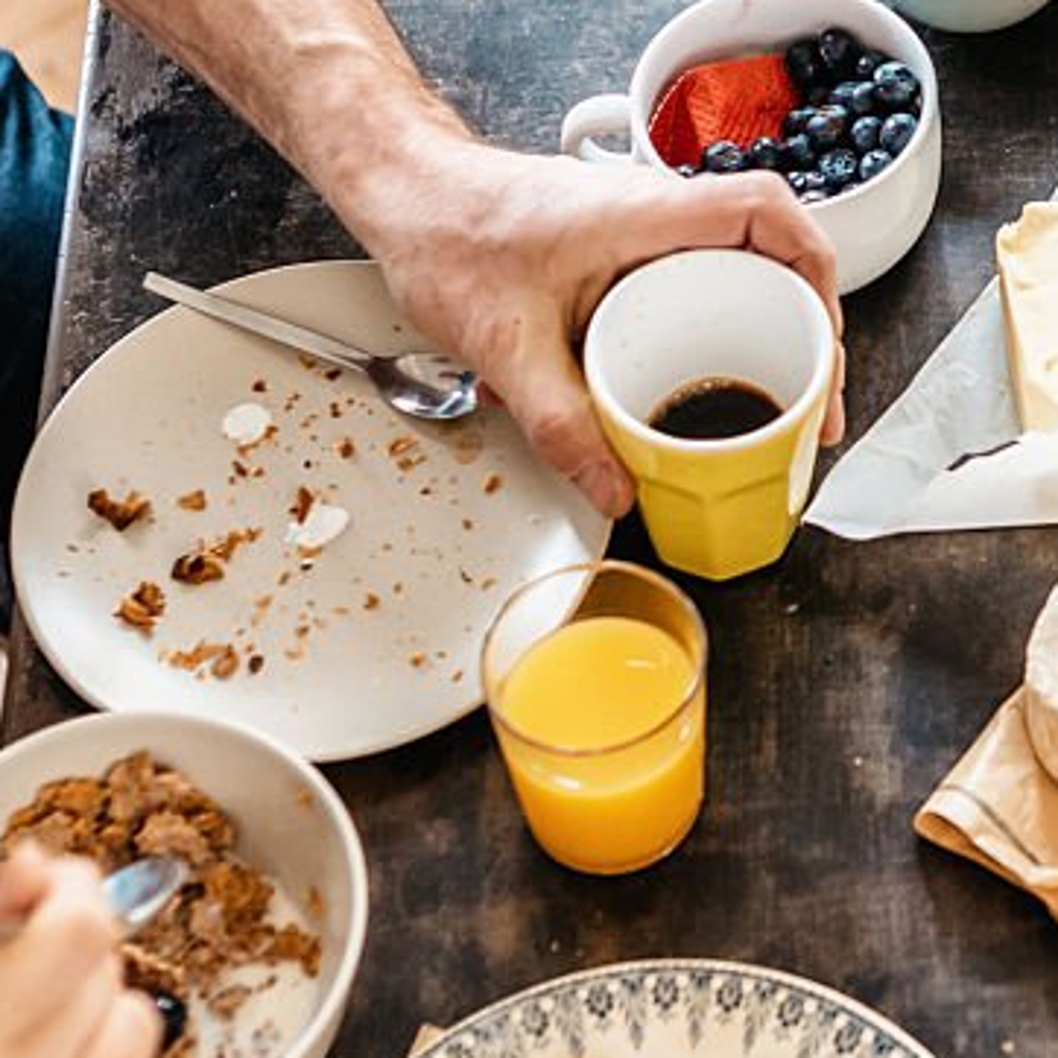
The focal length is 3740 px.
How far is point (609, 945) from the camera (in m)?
1.191
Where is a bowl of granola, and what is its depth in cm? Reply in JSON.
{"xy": [206, 939], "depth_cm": 116.8}
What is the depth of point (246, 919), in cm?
117.1
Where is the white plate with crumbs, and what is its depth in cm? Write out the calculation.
Location: (282, 530)
Endpoints: (24, 501), (597, 553)
Span in pixels = √((597 − 24)² + (553 − 501)²) = 575 px
True span ≈ 19.7 cm
Distance from the camera = focal length × true span ÷ span in pixels = 3740 × 19.7 ÷ 575 = 128.1 cm
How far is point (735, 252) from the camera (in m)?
1.250
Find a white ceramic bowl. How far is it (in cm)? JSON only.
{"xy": [267, 843], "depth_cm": 118.2}
